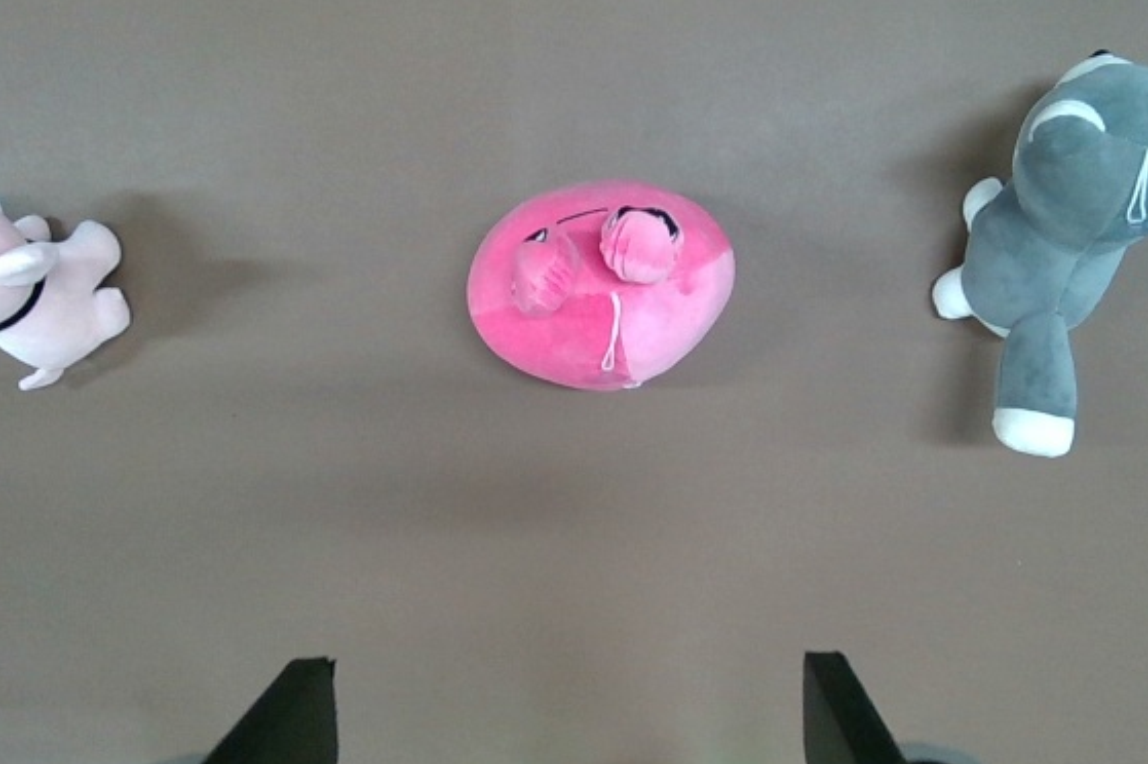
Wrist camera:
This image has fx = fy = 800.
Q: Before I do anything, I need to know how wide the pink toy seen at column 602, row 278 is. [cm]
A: 18.0cm.
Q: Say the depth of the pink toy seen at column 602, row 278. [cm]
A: 49.5cm.
